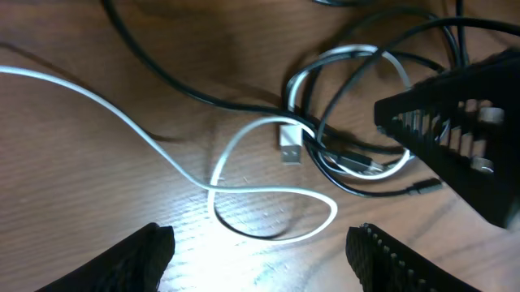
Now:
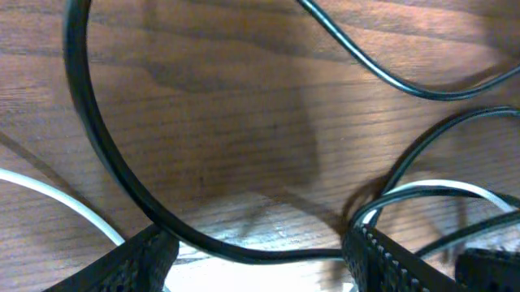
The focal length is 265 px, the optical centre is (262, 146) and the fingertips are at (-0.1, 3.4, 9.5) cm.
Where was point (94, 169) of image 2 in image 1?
[105, 76]
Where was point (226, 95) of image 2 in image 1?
[192, 19]
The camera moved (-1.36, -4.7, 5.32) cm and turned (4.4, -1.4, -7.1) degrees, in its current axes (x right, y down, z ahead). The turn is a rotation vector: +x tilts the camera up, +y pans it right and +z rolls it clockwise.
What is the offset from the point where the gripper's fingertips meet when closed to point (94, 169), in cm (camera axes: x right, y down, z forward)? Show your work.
Match in image 1: (105, 76)
Lens distortion: small
Without the rotation = (105, 76) rotated by (-4.4, 1.4, 7.1) degrees = (125, 80)
Disparity in y = 80 - 169 = -89 px
Pixels from centre = 80 - 146 = -66 px
Depth = (focal length × move down - pixels from centre × move ahead) / disparity = (265 × (-4.7) - (-66) × 5.32) / (-89) = (-1245.5 - (-351.12)) / (-89) = -894.38 / (-89) = 10.0 cm
Right of the camera = (x - centre x) × depth / focal length = (94 - 262) × 10.0 / 265 = -6.3 cm
Down from the camera = (y - centre y) × depth / focal length = (169 - 146) × 10.0 / 265 = 0.9 cm
From the fingertips = (right, down, depth) - fingertips = (-6.3, 0.9, 10.0) - (-0.1, 3.4, 9.5) = (-6.2, -2.5, 0.5) cm
Between the fingers? no
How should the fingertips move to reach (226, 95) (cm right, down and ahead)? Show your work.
Match in image 1: (192, 19)
Lens distortion: small
Without the rotation = (192, 19) rotated by (-4.4, 1.4, 7.1) degrees = (215, 37)
Disparity in y = 37 - 95 = -58 px
Pixels from centre = 37 - 146 = -109 px
Depth = (focal length × move down - pixels from centre × move ahead) / disparity = (265 × (-4.7) - (-109) × 5.32) / (-58) = (-1245.5 - (-579.88)) / (-58) = -665.62 / (-58) = 11.5 cm
Right of the camera = (x - centre x) × depth / focal length = (226 - 262) × 11.5 / 265 = -1.6 cm
Down from the camera = (y - centre y) × depth / focal length = (95 - 146) × 11.5 / 265 = -2.2 cm
From the fingertips = (right, down, depth) - fingertips = (-1.6, -2.2, 11.5) - (-0.1, 3.4, 9.5) = (-1.5, -5.6, 2.0) cm
Between the fingers? no
